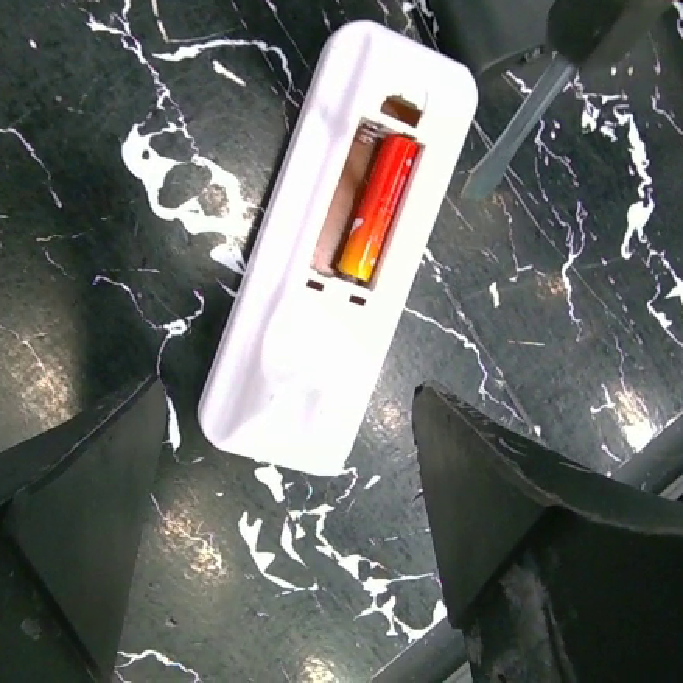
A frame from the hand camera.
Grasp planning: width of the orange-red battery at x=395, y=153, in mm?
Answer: 11 mm
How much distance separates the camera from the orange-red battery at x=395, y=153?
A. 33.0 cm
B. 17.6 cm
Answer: B
